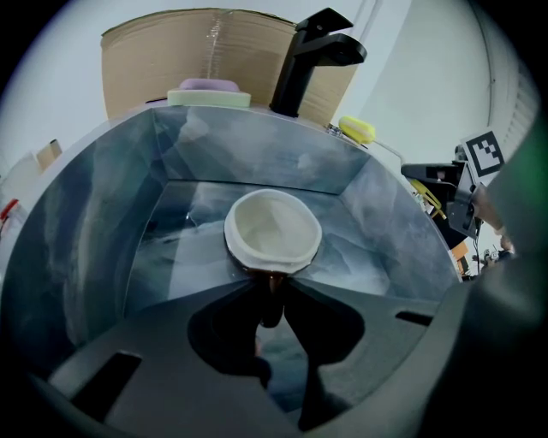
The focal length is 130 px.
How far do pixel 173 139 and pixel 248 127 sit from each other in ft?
0.383

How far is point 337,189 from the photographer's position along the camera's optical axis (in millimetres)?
305

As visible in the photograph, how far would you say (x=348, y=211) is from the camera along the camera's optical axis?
11.57 inches

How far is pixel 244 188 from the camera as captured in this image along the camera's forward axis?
0.797ft

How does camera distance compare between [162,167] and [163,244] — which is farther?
[162,167]

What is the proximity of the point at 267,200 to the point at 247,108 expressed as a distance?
0.486ft

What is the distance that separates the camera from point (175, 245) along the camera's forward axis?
140mm

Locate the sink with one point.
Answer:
(104, 198)

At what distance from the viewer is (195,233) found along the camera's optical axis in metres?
0.159

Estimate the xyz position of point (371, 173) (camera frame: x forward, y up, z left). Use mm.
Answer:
(237, 98, -216)

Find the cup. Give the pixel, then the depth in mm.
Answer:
(272, 227), 161 mm

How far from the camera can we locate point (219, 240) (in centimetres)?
16.4

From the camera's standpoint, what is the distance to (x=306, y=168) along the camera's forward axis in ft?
0.790

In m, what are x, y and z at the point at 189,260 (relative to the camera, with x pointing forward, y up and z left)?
(0.136, -0.052, 0.101)

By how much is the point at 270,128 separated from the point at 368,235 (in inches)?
11.16

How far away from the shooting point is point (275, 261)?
0.331 ft

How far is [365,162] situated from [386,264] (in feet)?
0.736

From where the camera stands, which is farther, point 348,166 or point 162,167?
point 348,166

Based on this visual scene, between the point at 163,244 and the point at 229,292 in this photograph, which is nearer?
the point at 229,292
